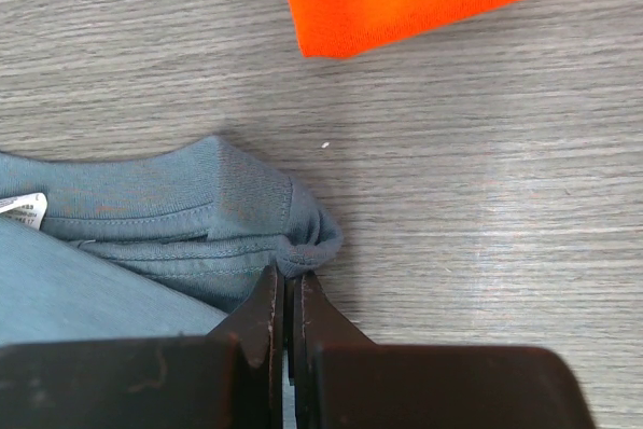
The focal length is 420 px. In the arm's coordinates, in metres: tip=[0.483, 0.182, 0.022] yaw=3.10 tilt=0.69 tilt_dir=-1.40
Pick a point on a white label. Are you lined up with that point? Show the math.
White label: at (26, 208)
Going straight down, the gripper lands at: (293, 275)
Gap right in the image: about -0.103 m
Gap up in the image: about 0.022 m
Image right, in the arm's axes = (cos(yaw), sin(yaw)) = (cos(3.10), sin(3.10)) = (-0.999, 0.042)
Image up, in the arm's axes = (-sin(yaw), cos(yaw)) = (-0.042, -0.999)
Move = gap right * image right + gap up * image up = -0.103 * (-0.999, 0.042) + 0.022 * (-0.042, -0.999) = (0.102, -0.026) m
Target = tip + move = (0.483, 0.182) + (0.102, -0.026) = (0.585, 0.156) m
Length of the move = sqrt(0.102^2 + (-0.026)^2) = 0.105 m
Lined up (within 0.02 m)? 0.105 >= 0.02, so no
